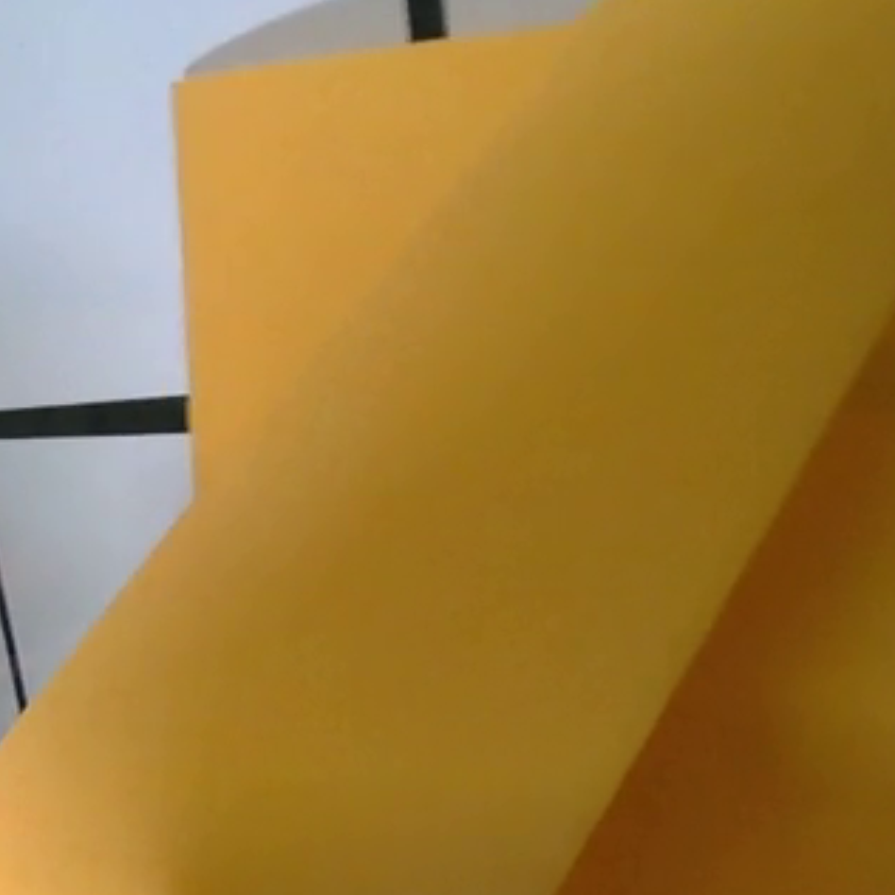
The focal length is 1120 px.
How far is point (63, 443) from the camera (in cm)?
14.1
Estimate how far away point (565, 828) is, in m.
0.074
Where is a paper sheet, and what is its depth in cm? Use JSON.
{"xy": [327, 757], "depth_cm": 8.2}
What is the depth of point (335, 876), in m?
0.085
